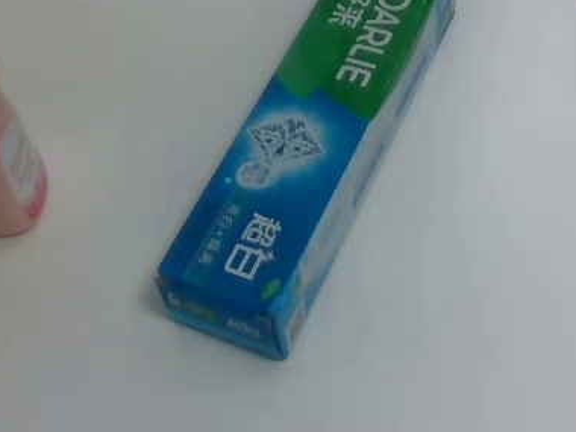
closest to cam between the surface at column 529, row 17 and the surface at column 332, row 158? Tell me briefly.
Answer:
Should be the surface at column 332, row 158.
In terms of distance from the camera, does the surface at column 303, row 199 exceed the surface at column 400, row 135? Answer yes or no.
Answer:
no
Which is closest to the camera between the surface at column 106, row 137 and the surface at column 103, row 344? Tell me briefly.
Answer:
The surface at column 103, row 344 is closer to the camera.
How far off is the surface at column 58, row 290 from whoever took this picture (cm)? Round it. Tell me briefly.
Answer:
Depth: 42 cm.
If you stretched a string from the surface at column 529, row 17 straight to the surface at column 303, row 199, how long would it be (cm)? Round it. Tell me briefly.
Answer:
About 20 cm.
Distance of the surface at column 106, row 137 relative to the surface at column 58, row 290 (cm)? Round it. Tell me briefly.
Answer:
About 9 cm, straight-line.
